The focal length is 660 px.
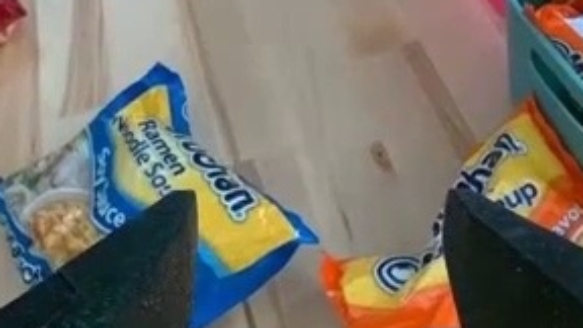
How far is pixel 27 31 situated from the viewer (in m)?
0.418

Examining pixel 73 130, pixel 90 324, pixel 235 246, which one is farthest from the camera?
pixel 73 130

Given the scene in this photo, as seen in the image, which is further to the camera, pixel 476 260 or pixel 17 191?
pixel 17 191

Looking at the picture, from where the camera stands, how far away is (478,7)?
0.383m

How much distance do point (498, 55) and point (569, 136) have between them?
9.7cm

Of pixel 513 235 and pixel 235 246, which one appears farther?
pixel 235 246

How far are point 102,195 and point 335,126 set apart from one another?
0.124 m

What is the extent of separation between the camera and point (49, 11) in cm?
42.7

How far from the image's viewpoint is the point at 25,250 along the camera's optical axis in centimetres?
30.9

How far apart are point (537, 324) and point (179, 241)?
0.046 m

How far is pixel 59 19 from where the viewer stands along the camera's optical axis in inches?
16.55

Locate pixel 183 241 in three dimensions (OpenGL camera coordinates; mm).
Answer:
(-15, -10, -91)

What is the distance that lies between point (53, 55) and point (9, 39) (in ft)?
0.128

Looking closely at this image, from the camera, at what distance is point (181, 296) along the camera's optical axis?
9.3cm

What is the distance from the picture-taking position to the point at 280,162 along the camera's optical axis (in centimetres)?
33.8

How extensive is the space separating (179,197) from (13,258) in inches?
9.96

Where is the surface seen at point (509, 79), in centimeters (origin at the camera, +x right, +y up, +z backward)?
(10.8, 4.2, -33.0)

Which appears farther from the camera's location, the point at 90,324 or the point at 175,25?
the point at 175,25

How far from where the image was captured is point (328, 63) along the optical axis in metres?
0.372

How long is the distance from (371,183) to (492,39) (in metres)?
0.116

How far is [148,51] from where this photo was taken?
0.394 m

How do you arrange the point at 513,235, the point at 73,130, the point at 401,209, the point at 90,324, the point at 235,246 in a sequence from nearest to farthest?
the point at 90,324, the point at 513,235, the point at 235,246, the point at 401,209, the point at 73,130

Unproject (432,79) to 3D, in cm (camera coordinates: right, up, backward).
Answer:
(7.5, 4.5, -35.7)
